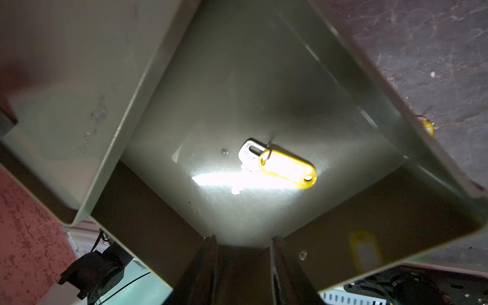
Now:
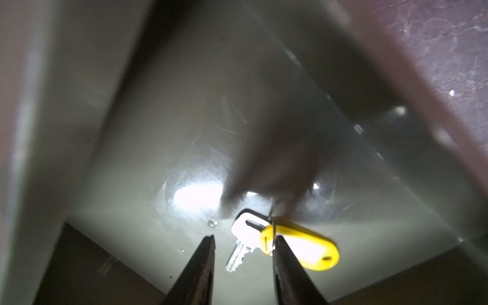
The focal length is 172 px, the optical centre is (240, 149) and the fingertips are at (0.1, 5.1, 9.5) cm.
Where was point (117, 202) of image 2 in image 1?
[155, 136]
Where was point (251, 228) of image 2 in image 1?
[253, 154]
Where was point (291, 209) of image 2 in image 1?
[283, 138]
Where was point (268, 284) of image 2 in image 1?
[264, 206]
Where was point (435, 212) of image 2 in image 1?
[384, 137]
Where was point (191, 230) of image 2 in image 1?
[208, 158]
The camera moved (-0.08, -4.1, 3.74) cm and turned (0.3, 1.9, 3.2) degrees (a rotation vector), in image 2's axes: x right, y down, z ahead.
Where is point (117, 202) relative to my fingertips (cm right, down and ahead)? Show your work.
In image 1: (155, 136)
Lens distortion: small
Corrected for the turn = (155, 136) rotated by (-0.3, -1.9, -3.2) degrees = (147, 142)
Shift in y = 142 - 202 = -60 px
Pixels from centre = 142 - 149 = -7 px
Depth = (focal length * move down - pixels from centre * move ahead) / shift = (172 * (-4.1) - (-7) * 3.74) / (-60) = (-705.2 - (-26.18)) / (-60) = -679.02 / (-60) = 11.3 cm
Right of the camera: about -8.2 cm
Down from the camera: about 3.3 cm
From the fingertips = (right, down, depth) - fingertips = (-8.2, 3.3, 11.3) - (0.1, 5.1, 9.5) = (-8.3, -1.8, 1.8) cm
Would closing now pinch that exact spot? no
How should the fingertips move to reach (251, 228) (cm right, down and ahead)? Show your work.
In image 1: (253, 154)
Lens distortion: small
Corrected for the turn = (253, 154) rotated by (-0.3, -1.9, -3.2) degrees = (248, 154)
Shift in y = 154 - 228 = -74 px
Pixels from centre = 154 - 149 = 5 px
Depth = (focal length * move down - pixels from centre * move ahead) / shift = (172 * (-4.1) - 5 * 3.74) / (-74) = (-705.2 - 18.7) / (-74) = -723.9 / (-74) = 9.8 cm
Right of the camera: about 0.6 cm
Down from the camera: about 4.2 cm
From the fingertips = (right, down, depth) - fingertips = (0.6, 4.2, 9.8) - (0.1, 5.1, 9.5) = (0.5, -0.9, 0.3) cm
Would closing now pinch that exact spot? maybe
